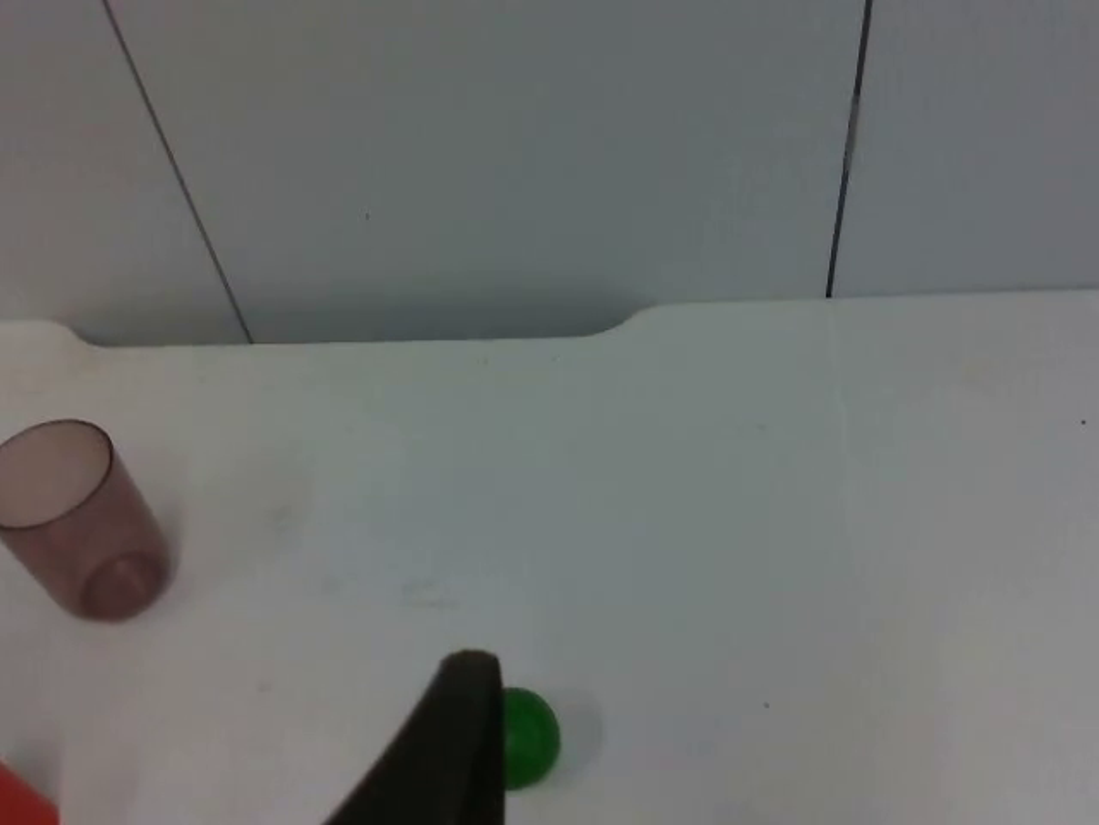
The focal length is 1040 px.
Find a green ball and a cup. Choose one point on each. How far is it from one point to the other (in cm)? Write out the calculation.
Green ball: pixel (528, 738), depth ≈ 46.6 cm
Cup: pixel (79, 521), depth ≈ 50.9 cm
Offset across the image ≈ 23.6 cm
Depth offset = 50.9 − 46.6 = 4.3 cm
Straight-line distance = √(offset across the image² + depth offset²) = √(23.6² + 4.3²) = 24.0 cm
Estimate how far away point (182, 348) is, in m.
0.731
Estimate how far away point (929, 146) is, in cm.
60.1
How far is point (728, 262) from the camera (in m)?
0.676
